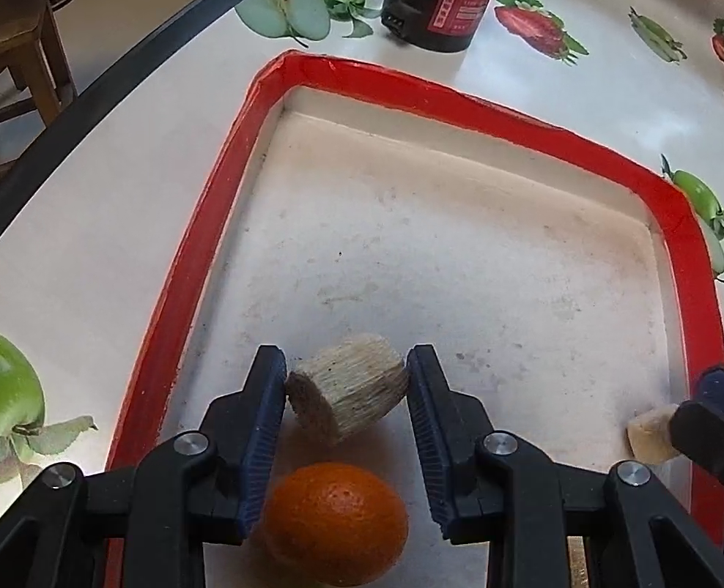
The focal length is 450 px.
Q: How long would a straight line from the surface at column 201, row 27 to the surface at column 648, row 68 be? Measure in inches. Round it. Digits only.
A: 13
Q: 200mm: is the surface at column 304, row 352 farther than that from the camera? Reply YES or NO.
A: NO.
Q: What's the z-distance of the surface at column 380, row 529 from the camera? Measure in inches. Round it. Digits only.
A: 4
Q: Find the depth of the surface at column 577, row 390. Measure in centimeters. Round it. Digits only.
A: 15
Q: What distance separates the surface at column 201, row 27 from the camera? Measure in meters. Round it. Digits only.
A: 0.16
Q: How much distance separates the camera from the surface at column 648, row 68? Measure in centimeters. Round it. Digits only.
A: 29
